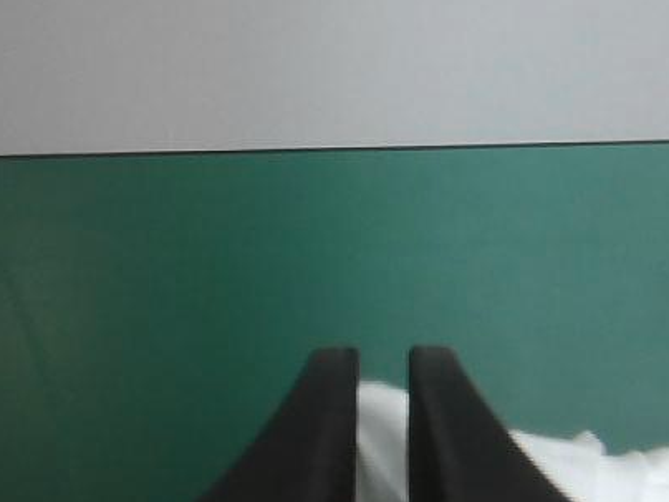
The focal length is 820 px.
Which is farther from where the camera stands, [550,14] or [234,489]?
[550,14]

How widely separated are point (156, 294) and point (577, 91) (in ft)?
0.745

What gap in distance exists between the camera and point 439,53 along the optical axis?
41.5 centimetres

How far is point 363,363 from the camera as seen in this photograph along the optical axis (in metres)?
0.350

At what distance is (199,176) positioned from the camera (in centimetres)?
39.4

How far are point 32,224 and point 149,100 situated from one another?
8.1 centimetres

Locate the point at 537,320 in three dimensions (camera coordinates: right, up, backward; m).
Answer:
(0.088, -0.030, -0.356)

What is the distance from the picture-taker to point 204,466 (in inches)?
13.07

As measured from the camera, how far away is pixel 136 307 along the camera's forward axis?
36.3 centimetres

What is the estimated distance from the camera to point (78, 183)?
15.50 inches

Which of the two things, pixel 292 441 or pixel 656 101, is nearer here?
pixel 292 441

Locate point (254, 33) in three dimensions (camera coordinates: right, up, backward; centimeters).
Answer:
(-4.2, 11.3, -42.1)

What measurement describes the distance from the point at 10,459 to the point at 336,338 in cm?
13.4

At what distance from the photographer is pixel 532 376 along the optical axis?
344mm

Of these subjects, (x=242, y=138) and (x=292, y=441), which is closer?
(x=292, y=441)

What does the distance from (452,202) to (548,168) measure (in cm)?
5.2

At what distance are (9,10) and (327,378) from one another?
0.385m

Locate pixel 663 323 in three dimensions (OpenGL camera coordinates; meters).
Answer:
(0.143, -0.032, -0.354)

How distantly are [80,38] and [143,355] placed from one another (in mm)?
173

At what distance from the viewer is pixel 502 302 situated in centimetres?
36.1

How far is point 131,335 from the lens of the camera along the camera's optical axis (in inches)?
14.07
